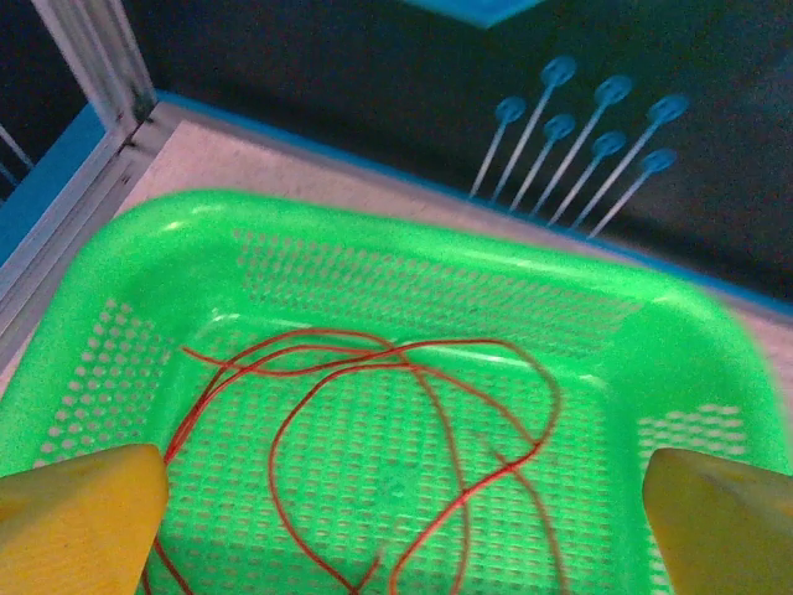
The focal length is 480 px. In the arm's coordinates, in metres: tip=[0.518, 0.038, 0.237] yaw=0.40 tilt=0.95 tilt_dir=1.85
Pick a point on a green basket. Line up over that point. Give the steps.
Green basket: at (694, 335)
Going straight down, the gripper lands at: (345, 515)
Offset right in the image ≈ 0.193 m
Offset up in the image ≈ 0.095 m
Image right, in the arm's axes = (cos(yaw), sin(yaw)) = (cos(0.40), sin(0.40)) = (0.921, 0.389)
Image up, in the arm's axes = (-sin(yaw), cos(yaw)) = (-0.389, 0.921)
Move = offset right × image right + offset up × image up = 0.193 × (0.921, 0.389) + 0.095 × (-0.389, 0.921) = (0.141, 0.163) m
New position = tip + move = (0.518, 0.038) + (0.141, 0.163) = (0.659, 0.201) m
Distance to move = √(0.141² + 0.163²) = 0.216 m
Lined up before the move (within 0.02 m)? 0.216 ≥ 0.02, so no
